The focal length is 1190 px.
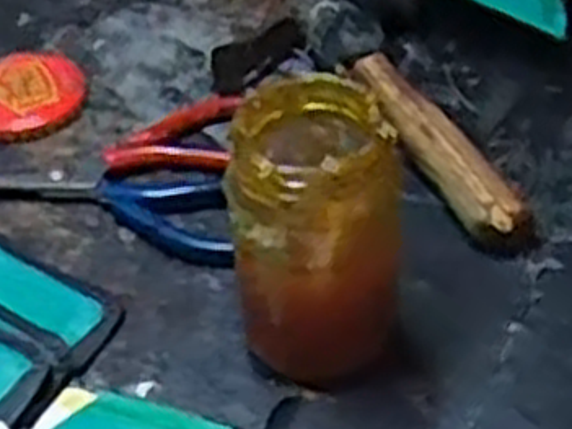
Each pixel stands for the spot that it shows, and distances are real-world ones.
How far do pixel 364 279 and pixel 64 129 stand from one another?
20.4cm

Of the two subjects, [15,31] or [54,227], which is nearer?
[54,227]

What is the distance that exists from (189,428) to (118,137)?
0.580ft

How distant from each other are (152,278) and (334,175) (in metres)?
0.144

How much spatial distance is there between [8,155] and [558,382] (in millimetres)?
270

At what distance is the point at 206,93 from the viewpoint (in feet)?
1.948

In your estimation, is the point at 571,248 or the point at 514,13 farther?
the point at 514,13

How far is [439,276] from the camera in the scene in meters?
0.496

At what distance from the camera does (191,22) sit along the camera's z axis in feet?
2.106

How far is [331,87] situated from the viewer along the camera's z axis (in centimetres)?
42.3

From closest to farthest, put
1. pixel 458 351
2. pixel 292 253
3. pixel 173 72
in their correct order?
pixel 292 253, pixel 458 351, pixel 173 72

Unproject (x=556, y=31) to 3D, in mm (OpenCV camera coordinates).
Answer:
(130, -88, 562)

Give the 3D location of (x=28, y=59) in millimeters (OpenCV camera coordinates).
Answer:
(-125, -76, 599)

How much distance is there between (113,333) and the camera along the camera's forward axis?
1.582ft

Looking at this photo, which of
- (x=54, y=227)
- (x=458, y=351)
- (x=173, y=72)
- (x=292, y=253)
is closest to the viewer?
(x=292, y=253)

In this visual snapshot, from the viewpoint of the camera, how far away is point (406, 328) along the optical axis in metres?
0.472

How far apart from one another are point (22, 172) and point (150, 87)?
0.083 metres

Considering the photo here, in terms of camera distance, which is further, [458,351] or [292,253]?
[458,351]

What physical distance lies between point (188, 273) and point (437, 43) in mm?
192

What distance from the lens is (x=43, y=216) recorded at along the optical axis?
1.750 feet

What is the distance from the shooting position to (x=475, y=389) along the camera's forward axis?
45.7cm

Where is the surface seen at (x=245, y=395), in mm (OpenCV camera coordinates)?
(-15, 68, 459)

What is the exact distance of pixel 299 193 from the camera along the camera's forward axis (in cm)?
39.1
